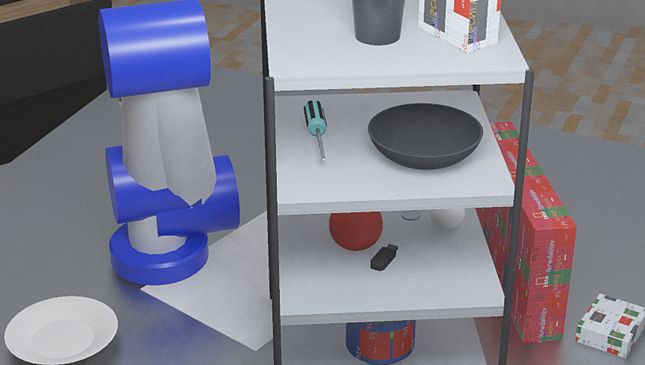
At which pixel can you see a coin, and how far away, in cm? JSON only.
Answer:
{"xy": [411, 214], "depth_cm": 149.4}

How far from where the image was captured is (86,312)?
1.572 meters

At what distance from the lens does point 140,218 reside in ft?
5.286

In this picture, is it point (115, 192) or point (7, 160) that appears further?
point (7, 160)

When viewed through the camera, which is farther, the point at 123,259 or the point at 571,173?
the point at 571,173

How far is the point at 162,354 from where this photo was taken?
4.965ft

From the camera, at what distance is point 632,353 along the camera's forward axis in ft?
4.961

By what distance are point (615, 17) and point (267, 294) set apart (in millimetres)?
3011

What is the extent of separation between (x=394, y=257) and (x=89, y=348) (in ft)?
1.350

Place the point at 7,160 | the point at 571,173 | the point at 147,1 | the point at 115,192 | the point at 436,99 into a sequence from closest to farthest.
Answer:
the point at 436,99 → the point at 115,192 → the point at 571,173 → the point at 7,160 → the point at 147,1

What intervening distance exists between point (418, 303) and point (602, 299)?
0.347 metres

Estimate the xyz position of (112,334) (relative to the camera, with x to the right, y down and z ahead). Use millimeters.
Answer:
(-267, 194, 1518)

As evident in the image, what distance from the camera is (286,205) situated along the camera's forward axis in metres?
1.247

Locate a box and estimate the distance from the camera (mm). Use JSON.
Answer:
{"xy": [611, 325], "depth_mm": 1519}

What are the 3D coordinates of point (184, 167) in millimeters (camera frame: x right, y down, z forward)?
(-178, -19, 1541)

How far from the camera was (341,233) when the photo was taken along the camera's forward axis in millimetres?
1399

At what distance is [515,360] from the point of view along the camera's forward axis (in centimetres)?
150.1

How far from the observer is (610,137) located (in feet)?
11.790

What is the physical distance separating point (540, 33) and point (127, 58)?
3108 millimetres
